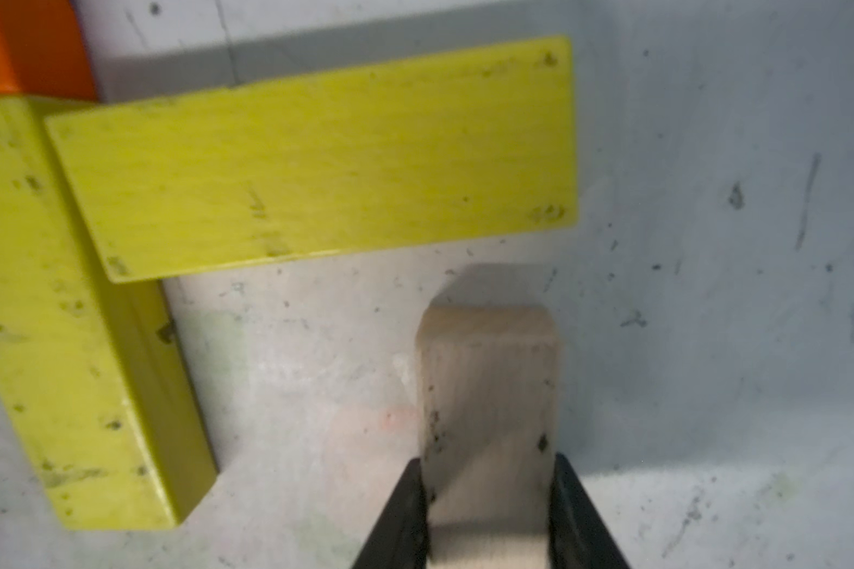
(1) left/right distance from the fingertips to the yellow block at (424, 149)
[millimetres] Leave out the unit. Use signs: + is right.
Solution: -10
